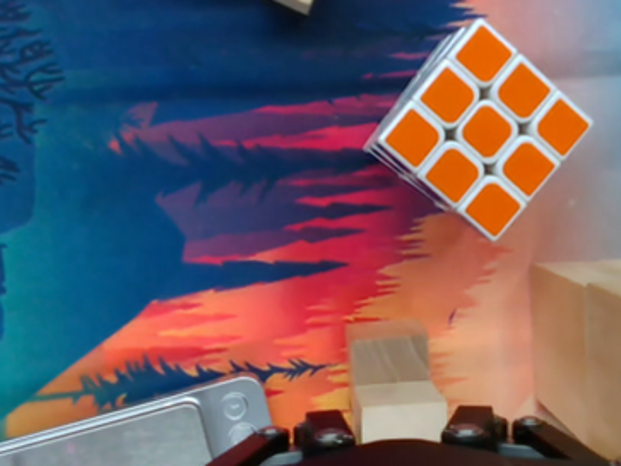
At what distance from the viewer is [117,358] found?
318 millimetres

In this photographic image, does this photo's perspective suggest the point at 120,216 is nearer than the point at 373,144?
No

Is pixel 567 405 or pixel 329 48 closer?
pixel 567 405

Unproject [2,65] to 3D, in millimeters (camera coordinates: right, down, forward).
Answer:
(-114, -63, 306)

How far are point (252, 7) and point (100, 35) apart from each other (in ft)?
0.191

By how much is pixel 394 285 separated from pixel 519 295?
0.054 metres

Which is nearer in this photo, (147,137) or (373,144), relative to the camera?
(373,144)

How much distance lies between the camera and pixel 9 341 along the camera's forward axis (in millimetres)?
316

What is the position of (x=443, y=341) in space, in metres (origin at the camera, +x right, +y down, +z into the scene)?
(0.056, 0.046, 0.322)

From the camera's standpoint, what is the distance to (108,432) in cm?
30.6

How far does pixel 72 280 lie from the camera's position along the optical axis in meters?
0.315

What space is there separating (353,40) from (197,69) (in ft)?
0.204

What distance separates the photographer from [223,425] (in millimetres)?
310

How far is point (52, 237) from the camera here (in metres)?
0.312

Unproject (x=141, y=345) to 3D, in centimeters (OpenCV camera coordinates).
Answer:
(-6.6, 4.4, 31.8)

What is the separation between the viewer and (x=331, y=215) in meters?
0.316

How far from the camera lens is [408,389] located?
0.923 ft

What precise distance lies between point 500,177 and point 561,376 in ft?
0.282

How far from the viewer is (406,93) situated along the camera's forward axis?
29.0 centimetres

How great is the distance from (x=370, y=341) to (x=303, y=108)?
9.6 centimetres

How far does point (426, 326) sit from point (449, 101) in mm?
105
